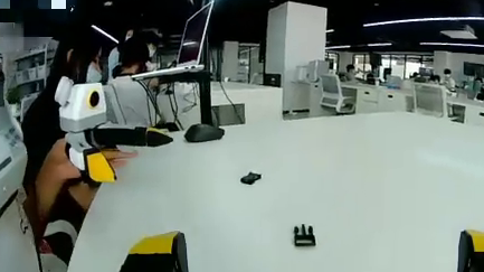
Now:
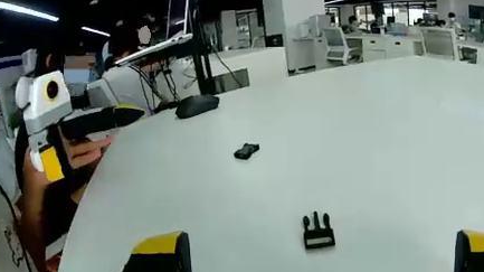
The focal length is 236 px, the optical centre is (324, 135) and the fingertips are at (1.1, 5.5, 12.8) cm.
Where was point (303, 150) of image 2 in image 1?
[296, 183]
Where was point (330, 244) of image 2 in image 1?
[312, 244]
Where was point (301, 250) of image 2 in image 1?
[291, 247]
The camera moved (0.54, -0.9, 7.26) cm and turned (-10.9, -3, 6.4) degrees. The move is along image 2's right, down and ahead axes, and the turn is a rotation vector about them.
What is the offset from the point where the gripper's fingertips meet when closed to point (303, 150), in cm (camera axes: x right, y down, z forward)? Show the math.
Match in image 1: (296, 183)
Lens distortion: too large to triangulate
Depth by eye ≈ 26.2 cm
Right of the camera = (x - centre x) · depth / focal length = (303 - 324) · 26.2 / 236 = -2.3 cm
Down from the camera = (y - centre y) · depth / focal length = (150 - 135) · 26.2 / 236 = 1.7 cm
From the fingertips = (right, down, depth) - fingertips = (-2.3, 1.7, 26.2) - (1.1, 5.5, 12.8) = (-3.4, -3.8, 13.4) cm
Is that point where the fingertips would close? no
